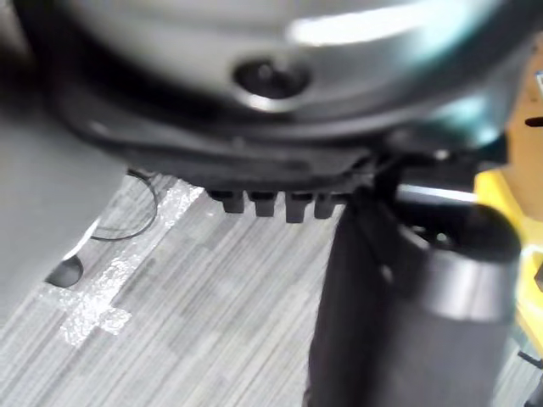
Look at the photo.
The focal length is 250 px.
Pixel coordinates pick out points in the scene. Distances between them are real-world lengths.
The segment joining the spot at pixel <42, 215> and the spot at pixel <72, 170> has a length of 1.8 centimetres.
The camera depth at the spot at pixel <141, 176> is 59.0 centimetres.
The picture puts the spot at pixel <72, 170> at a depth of 7.6 centimetres.
